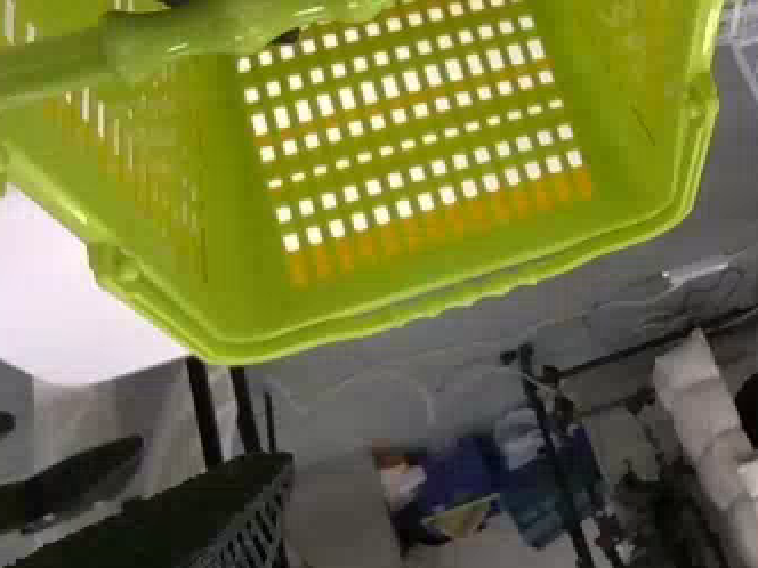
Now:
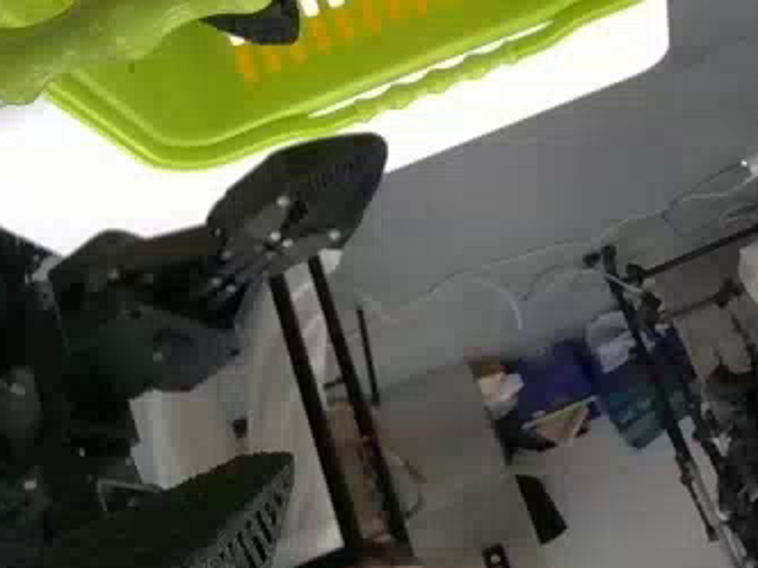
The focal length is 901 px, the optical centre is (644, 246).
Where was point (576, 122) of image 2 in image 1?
hidden
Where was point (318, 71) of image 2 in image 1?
[362, 282]
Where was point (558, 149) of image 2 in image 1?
hidden
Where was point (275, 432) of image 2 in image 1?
hidden
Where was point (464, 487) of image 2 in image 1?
out of view
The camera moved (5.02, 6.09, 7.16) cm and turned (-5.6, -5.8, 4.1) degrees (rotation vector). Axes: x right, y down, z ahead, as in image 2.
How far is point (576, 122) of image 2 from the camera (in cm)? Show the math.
Same point in image 1: hidden, so can't triangulate
Depth by eye: about 260.1 cm
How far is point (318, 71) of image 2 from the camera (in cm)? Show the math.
Same point in image 1: (362, 282)
Lens distortion: small
With the camera's turn undone = (362, 282) rotated by (5.6, 5.8, -4.1) degrees = (459, 210)
Disparity in x = 459 - 318 = 141 px
Pixels from centre = 459 - 644 = -185 px
Depth = (focal length * move right - pixels from centre * move ahead) / disparity = (901 * 5.02 - (-185) * 7.16) / 141 = (4523.02 - (-1324.6)) / 141 = 5847.62 / 141 = 41.5 cm
